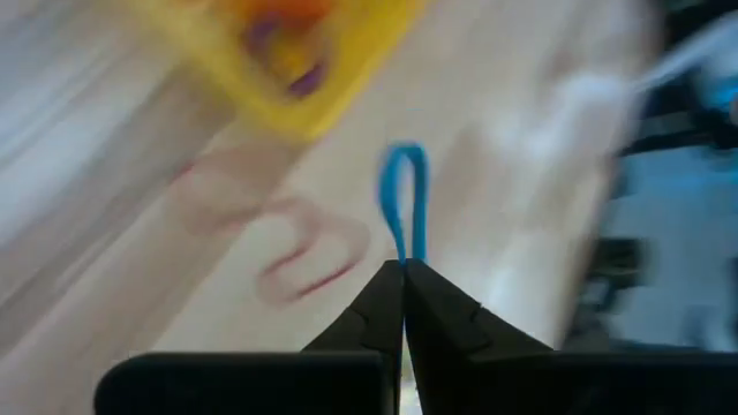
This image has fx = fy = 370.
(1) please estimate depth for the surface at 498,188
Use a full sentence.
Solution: The z-distance from the camera to the surface at 498,188 is 0.336 meters.
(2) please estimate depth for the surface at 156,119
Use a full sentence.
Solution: The z-distance from the camera to the surface at 156,119 is 0.183 meters.
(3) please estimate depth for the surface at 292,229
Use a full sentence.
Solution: The z-distance from the camera to the surface at 292,229 is 0.221 meters.
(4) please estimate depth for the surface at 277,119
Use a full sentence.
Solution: The z-distance from the camera to the surface at 277,119 is 0.184 meters.
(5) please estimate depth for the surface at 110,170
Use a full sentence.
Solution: The z-distance from the camera to the surface at 110,170 is 0.171 meters.
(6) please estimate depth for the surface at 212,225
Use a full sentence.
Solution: The z-distance from the camera to the surface at 212,225 is 0.196 meters.
